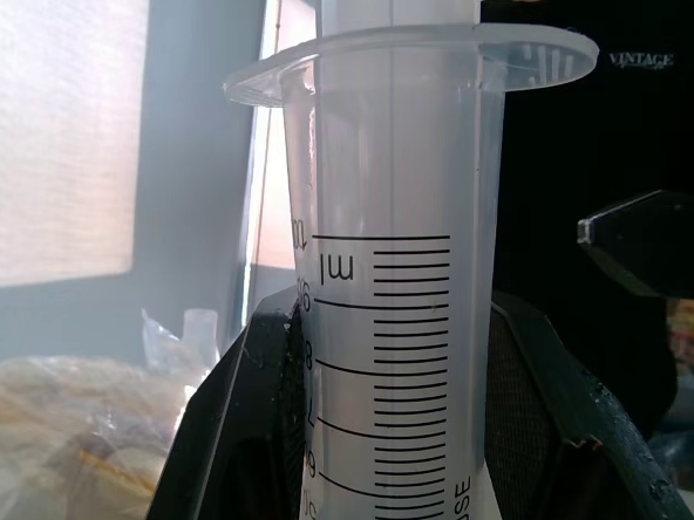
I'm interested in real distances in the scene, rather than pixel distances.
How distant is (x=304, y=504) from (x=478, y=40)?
0.087 m

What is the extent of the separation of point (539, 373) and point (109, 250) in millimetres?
891

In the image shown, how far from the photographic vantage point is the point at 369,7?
72 millimetres

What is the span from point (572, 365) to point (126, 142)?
0.873 metres

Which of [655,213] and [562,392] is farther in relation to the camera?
[655,213]

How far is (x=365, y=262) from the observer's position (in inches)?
2.90

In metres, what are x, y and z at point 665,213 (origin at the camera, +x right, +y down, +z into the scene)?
(0.086, -0.013, 0.126)

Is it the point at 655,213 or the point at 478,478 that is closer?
the point at 478,478

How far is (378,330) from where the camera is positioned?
0.075m

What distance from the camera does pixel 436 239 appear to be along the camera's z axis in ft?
0.238

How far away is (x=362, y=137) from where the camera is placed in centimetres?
7.1

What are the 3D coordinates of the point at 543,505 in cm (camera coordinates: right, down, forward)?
(2.6, 3.3, 6.2)

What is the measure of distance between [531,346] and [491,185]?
0.026m

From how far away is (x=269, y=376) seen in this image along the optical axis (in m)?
0.068

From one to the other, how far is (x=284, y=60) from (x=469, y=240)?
1.61 inches

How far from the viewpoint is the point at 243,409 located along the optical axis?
63 millimetres

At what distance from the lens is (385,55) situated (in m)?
0.069

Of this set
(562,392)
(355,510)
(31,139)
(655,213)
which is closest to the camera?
(562,392)

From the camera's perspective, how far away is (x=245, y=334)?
7.7 centimetres

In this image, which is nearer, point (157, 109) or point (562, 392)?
point (562, 392)

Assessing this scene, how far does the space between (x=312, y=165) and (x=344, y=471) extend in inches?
2.13

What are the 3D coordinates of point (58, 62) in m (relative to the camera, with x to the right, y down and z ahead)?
(-0.423, -0.290, 0.674)

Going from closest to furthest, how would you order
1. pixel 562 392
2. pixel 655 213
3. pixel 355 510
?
pixel 562 392 < pixel 355 510 < pixel 655 213
